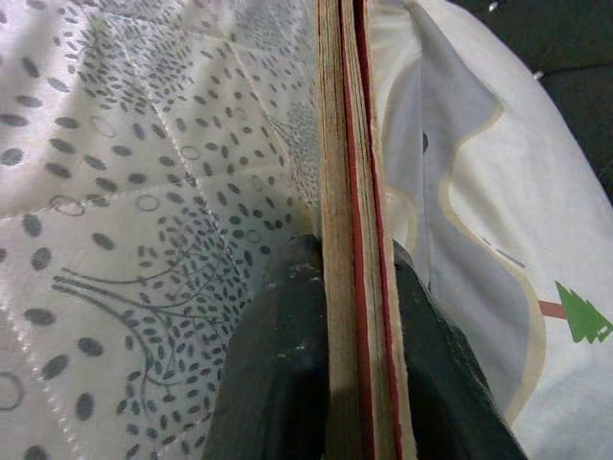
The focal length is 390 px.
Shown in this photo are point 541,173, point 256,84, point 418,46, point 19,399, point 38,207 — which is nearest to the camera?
point 19,399

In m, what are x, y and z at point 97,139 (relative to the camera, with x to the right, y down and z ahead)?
(-0.091, -0.039, 0.166)

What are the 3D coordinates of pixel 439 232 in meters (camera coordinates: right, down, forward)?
(0.109, 0.001, 0.327)

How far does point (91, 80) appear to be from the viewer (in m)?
0.176

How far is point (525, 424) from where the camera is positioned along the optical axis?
0.753 feet

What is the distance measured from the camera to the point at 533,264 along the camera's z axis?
272 mm

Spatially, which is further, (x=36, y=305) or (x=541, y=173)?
(x=541, y=173)

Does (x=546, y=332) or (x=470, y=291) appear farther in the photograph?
(x=470, y=291)

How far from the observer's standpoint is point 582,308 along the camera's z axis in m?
0.254

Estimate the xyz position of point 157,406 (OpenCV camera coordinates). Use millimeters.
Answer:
(-56, 65, 144)

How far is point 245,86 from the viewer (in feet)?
0.881

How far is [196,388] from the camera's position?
0.158 meters

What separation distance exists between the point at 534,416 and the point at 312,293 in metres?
0.231

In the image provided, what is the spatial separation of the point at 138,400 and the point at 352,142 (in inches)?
4.81

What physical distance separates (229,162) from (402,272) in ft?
0.567

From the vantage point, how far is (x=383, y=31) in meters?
0.482

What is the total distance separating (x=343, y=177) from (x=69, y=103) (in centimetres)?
14.5

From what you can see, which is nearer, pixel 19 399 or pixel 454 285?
pixel 19 399

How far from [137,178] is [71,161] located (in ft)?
0.088

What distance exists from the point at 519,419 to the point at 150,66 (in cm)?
29.1

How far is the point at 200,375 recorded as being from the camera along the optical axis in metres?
0.161

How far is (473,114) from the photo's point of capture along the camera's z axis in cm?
35.5

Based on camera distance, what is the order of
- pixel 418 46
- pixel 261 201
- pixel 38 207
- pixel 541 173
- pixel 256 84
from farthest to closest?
1. pixel 418 46
2. pixel 541 173
3. pixel 256 84
4. pixel 261 201
5. pixel 38 207
